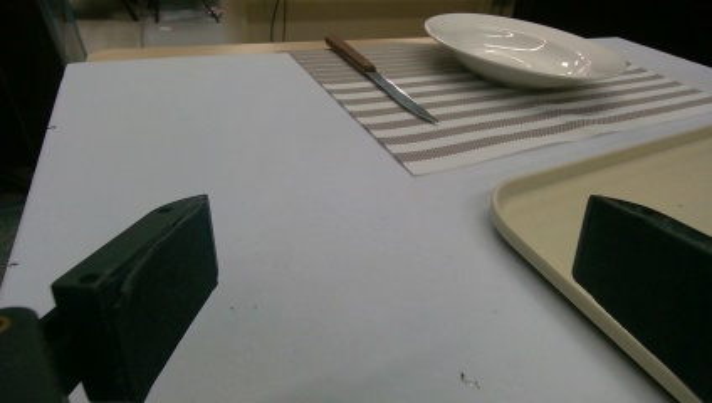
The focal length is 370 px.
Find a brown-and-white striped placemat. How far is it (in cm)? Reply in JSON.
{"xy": [521, 115], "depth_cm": 33.2}
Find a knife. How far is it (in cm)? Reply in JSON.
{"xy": [378, 78], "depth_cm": 35.2}
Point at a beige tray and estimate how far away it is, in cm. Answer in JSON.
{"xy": [538, 219], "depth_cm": 21.2}
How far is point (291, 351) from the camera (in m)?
0.141
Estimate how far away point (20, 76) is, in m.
1.045
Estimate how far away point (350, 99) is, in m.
0.315
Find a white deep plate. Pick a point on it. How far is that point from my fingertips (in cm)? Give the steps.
Where the fingertips would meet: at (388, 208), depth ~ 11.2 cm
White deep plate: at (524, 49), depth ~ 45.6 cm
Forward = object depth - fingertip depth = 45.6 - 11.2 = 34.4 cm
Right of the fingertips ~ 20.2 cm
Down from the fingertips ~ -19.4 cm
Straight-line distance = sqrt(forward**2 + right**2 + down**2) = sqrt(34.4**2 + 20.2**2 + (-19.4)**2) = 44.4 cm
